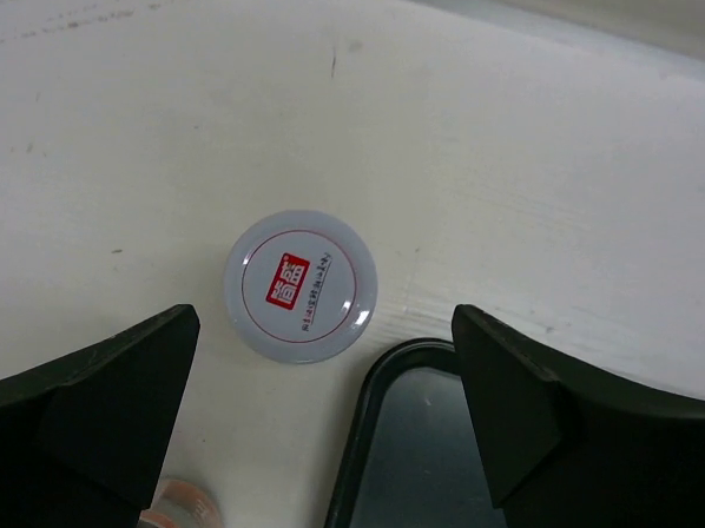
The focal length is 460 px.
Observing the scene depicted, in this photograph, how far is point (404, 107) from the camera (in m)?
0.300

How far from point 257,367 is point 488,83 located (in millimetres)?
236

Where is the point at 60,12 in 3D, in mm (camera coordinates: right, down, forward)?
(-194, -168, 297)

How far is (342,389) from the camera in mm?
262

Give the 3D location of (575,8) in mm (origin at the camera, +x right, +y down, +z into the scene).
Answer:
(158, -180, 327)

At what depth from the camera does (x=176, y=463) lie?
24.7 centimetres

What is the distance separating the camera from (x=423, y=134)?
0.975ft

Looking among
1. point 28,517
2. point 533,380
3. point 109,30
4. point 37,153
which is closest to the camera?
point 28,517

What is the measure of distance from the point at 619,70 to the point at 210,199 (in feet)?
0.945

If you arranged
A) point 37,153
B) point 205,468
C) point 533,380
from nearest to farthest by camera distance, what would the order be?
point 533,380 < point 205,468 < point 37,153

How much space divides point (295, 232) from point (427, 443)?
153mm

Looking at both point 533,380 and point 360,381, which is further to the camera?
point 360,381

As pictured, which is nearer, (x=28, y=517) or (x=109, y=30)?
(x=28, y=517)

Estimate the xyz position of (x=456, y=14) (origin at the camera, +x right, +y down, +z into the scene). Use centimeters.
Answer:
(7.2, -17.2, 31.8)

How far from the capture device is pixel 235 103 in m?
0.292

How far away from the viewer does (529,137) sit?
30.2cm

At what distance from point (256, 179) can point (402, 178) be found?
9.1 centimetres

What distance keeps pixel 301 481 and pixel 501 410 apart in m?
0.178

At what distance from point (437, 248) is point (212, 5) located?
222 millimetres

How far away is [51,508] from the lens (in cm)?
7.4

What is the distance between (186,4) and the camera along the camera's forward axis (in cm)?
30.4

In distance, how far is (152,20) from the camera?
30.0 centimetres
